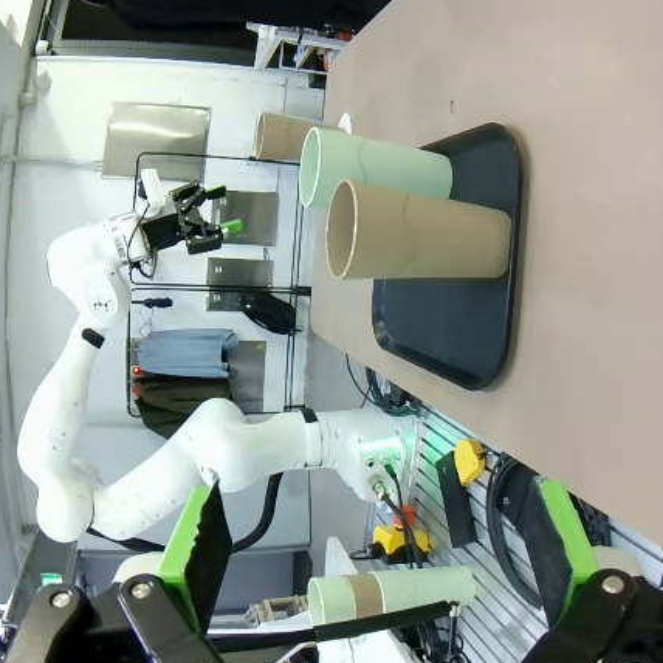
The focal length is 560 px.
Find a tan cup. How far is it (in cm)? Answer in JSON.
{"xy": [384, 234], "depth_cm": 43.9}
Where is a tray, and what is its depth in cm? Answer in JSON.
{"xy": [446, 327], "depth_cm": 61.8}
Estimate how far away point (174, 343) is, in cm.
396.8
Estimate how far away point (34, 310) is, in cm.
379.9
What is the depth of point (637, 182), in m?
0.354
